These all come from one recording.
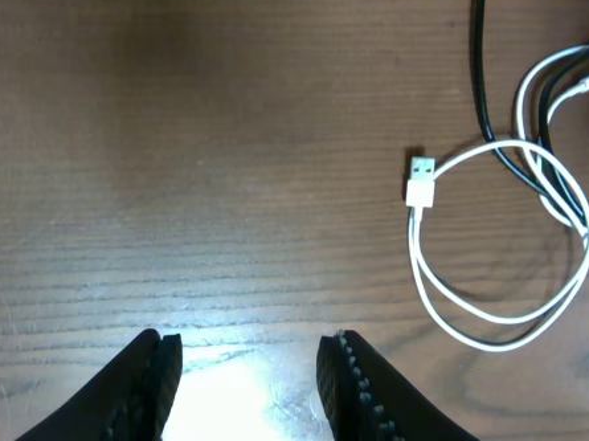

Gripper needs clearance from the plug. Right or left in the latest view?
Left
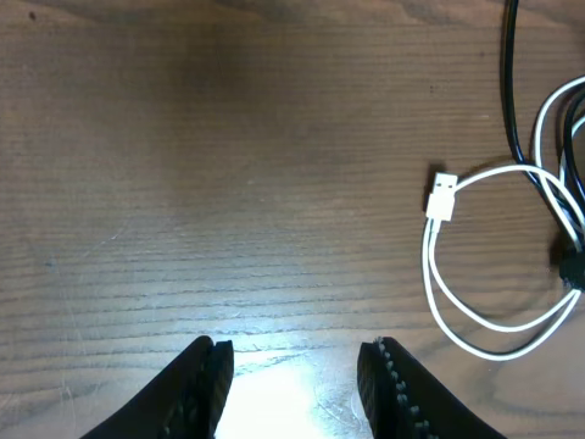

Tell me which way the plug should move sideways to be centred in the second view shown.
Left
